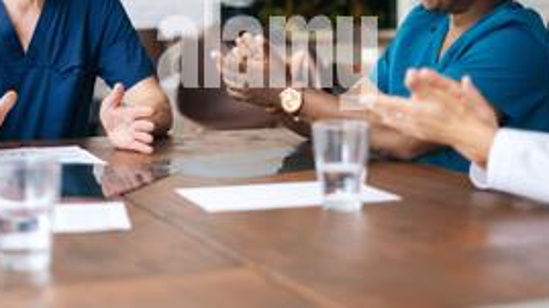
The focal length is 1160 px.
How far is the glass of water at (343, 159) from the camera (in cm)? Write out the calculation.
Opposite edges: (340, 119), (340, 210)
Real size: about 13.2 cm
Size in pixels = 210 - 119 = 91 px
Distance = focal length * real size / size in pixels = 1160 * 13.2 / 91 = 168.3 cm
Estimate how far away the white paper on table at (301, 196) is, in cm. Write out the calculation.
Opposite edges: (190, 201), (389, 191)
Real size: about 30.8 cm
Size in pixels = sqrt((389 - 190)^2 + (201 - 191)^2) = 199 px
Distance = focal length * real size / size in pixels = 1160 * 30.8 / 199 = 179.5 cm
